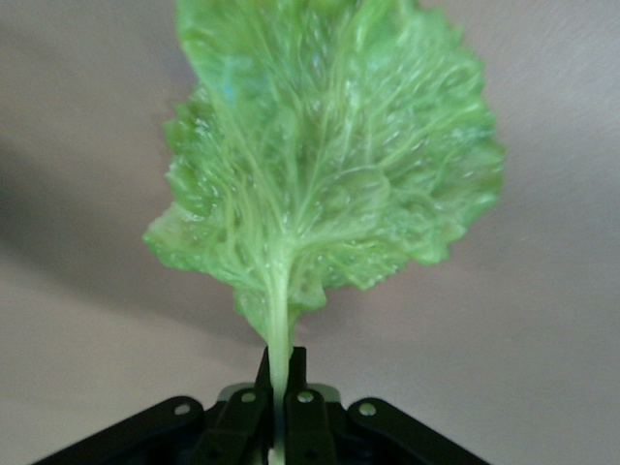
Question: Work out how far the ruffled green lettuce leaf at <329, 164> is from the surface at <461, 164>.
A) 0.042 m
B) 0.066 m
Answer: A

Question: The surface at <453, 93> and the surface at <322, 226>: distance?
A) 0.039 m
B) 0.055 m
C) 0.078 m
D) 0.027 m
Answer: B

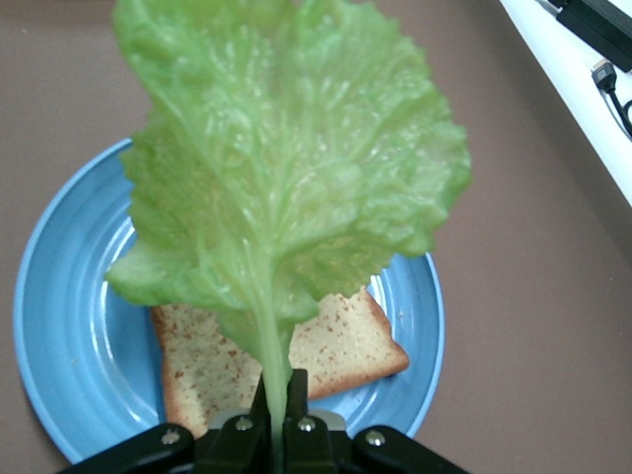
Question: Work out how far the bread at <333, 349> is from the lettuce at <289, 157>.
A) 0.161 m
B) 0.113 m
Answer: B

Question: The surface at <59, 418> and the surface at <483, 463>: distance?
A) 0.208 m
B) 0.301 m
Answer: A

